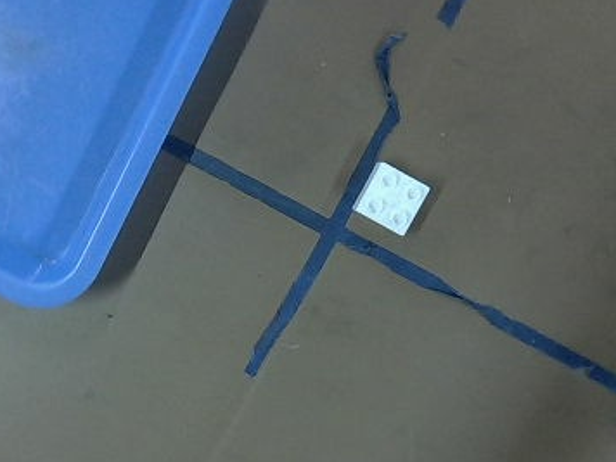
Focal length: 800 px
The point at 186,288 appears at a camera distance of 48 cm.
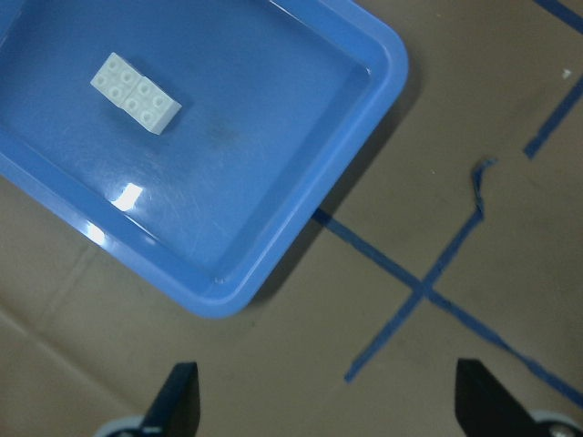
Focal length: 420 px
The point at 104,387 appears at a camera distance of 38 cm.
